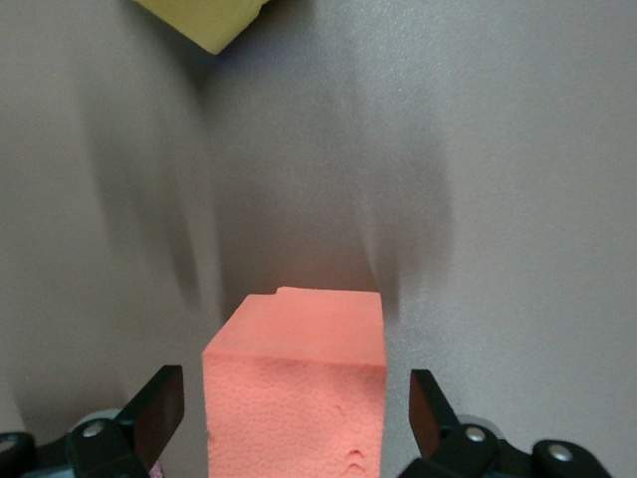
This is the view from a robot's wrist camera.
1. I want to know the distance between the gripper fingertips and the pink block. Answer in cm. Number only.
4.9
